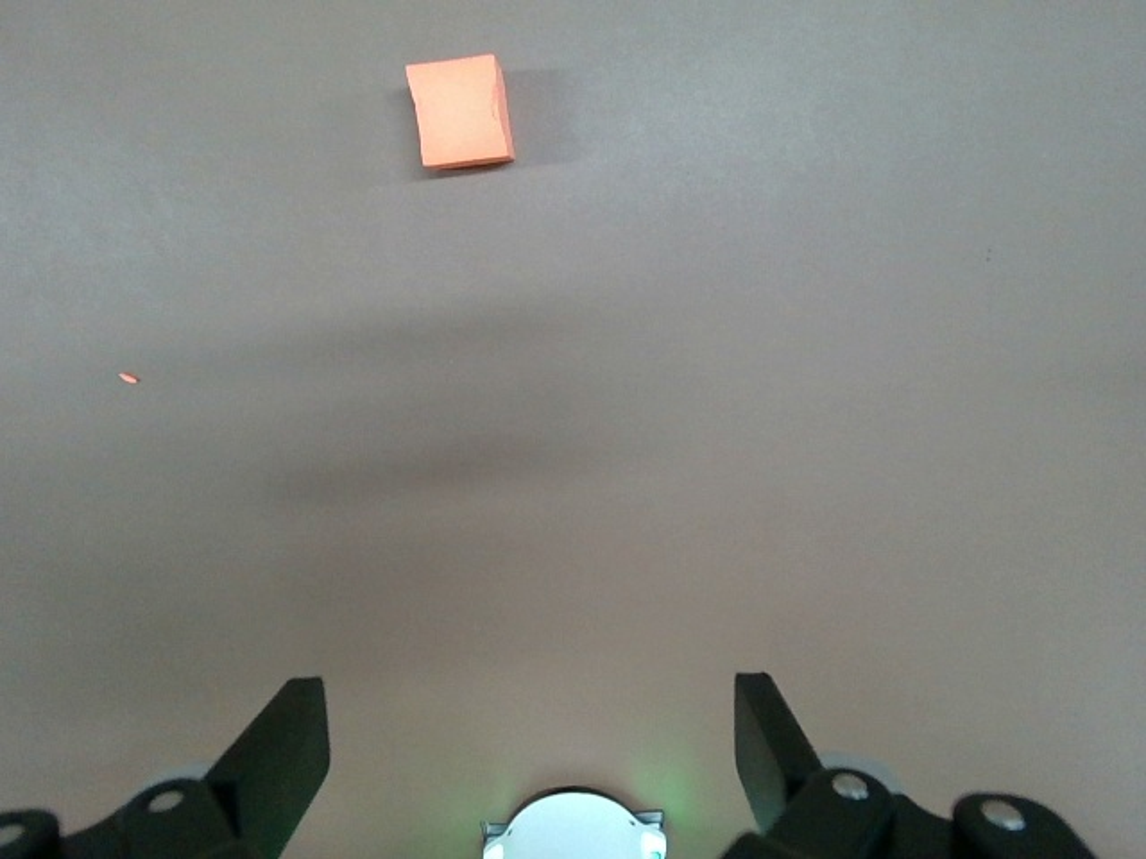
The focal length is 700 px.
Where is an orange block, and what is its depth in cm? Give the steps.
Position in the image: (461, 110)
Opposite edges: (453, 60), (467, 166)
Apparent span = sqrt((467 - 453)^2 + (166 - 60)^2) = 107 px
Real span ≈ 6.6 cm
Depth = focal length * real span / apparent span = 700 * 6.6 / 107 = 43.2 cm
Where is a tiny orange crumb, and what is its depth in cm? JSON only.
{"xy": [128, 376], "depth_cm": 56.7}
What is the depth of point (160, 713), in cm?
66.5
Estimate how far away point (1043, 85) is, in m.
0.50
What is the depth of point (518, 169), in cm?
51.7
